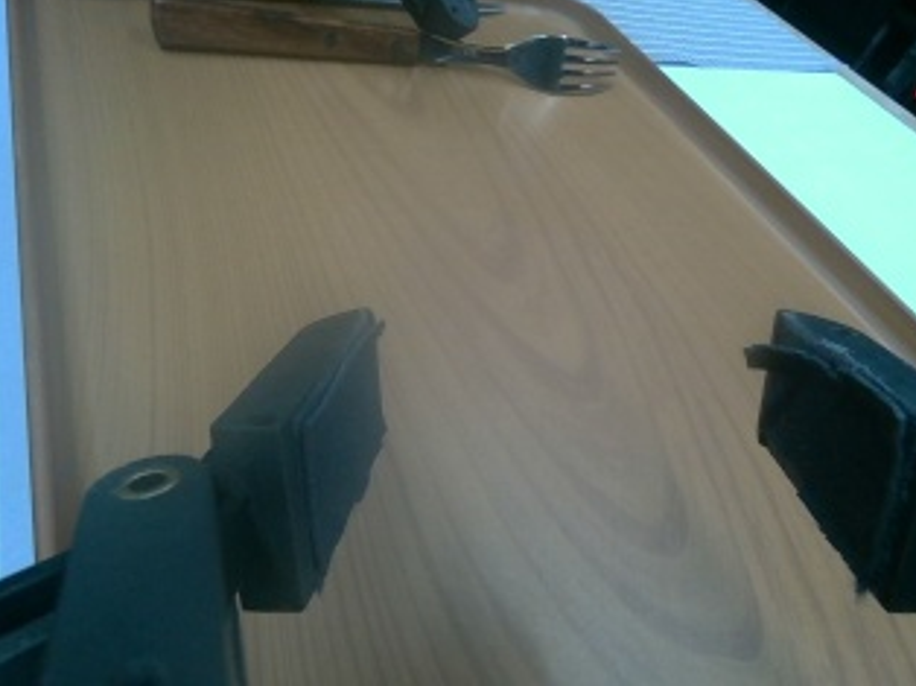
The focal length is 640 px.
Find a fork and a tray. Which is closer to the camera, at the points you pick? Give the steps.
Fork: at (561, 65), depth ≈ 29.8 cm
Tray: at (570, 246), depth ≈ 22.2 cm
Comparison: 22.2 < 29.8
Answer: tray
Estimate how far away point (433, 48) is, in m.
0.275
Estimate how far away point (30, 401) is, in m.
0.127
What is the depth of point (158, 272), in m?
0.165
